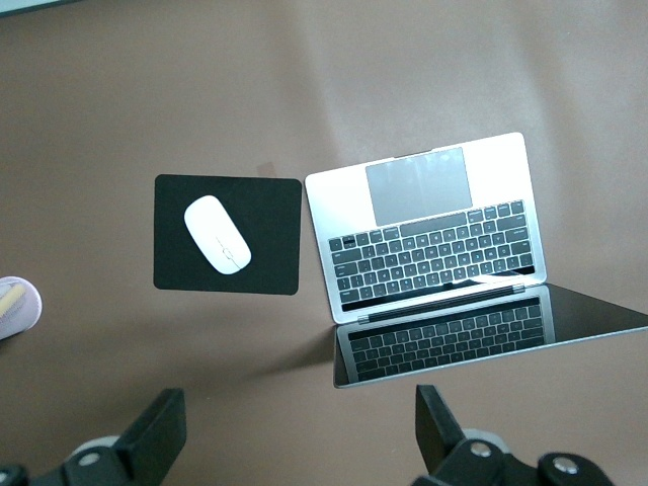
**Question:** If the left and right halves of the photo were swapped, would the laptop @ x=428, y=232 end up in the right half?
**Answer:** no

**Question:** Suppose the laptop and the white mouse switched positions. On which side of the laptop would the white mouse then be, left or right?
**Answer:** right

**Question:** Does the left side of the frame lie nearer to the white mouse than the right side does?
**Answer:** yes

